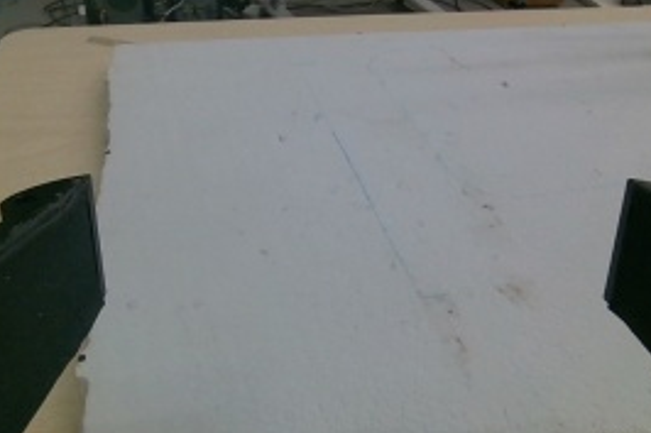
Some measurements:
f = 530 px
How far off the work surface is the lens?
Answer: About 7.3 in.
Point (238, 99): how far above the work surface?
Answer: About 0.0 in.
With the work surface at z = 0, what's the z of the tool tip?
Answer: About 4.3 in.
